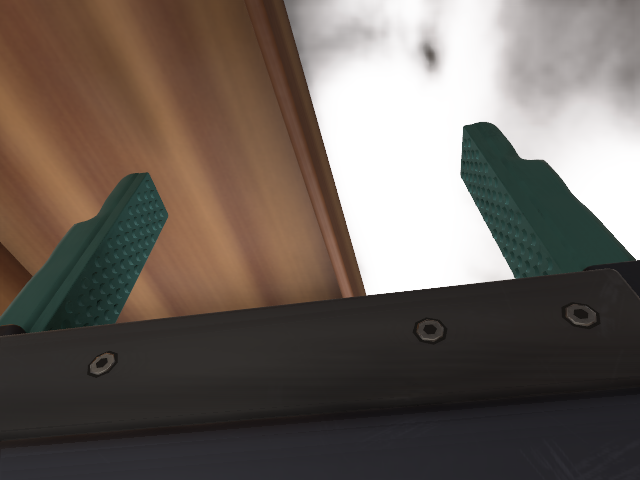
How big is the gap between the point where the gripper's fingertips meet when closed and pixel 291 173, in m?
0.041

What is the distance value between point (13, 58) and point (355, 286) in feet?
0.545

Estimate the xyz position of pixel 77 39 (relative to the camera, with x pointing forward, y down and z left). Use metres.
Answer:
(0.155, -0.075, 0.091)

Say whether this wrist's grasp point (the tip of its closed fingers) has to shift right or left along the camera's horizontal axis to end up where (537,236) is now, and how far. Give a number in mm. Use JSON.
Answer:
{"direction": "right", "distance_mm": 54}

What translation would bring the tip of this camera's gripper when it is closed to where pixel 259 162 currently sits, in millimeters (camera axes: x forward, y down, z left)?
(36, -11, 22)

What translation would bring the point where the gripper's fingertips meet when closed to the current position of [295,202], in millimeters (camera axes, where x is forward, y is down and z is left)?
(49, 6, 6)

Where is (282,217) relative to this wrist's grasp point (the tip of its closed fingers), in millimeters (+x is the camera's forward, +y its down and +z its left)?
(55, 13, 13)

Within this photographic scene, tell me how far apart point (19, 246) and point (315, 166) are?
0.571 feet

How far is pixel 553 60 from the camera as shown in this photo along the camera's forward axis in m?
0.175

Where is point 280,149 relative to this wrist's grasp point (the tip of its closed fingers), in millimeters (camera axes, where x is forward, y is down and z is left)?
(32, -16, 12)

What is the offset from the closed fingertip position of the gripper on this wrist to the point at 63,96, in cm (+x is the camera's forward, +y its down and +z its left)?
(1.8, -3.4, 9.9)

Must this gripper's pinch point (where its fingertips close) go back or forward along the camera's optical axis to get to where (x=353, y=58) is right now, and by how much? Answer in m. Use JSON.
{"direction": "forward", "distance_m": 0.024}

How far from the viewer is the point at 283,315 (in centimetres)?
6.7

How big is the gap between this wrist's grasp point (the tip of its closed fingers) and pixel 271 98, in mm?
41

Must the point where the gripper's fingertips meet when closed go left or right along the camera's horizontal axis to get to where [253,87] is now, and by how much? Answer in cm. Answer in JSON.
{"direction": "left", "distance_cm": 2.1}

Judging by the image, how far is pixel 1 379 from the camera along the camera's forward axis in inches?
2.58

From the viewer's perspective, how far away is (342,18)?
165 millimetres

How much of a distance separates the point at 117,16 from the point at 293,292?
153 millimetres

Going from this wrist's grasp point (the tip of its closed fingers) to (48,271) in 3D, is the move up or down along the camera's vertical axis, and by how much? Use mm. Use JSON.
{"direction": "down", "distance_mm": 33}

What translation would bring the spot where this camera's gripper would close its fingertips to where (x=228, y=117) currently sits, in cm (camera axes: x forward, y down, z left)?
(2.3, -2.7, 3.3)
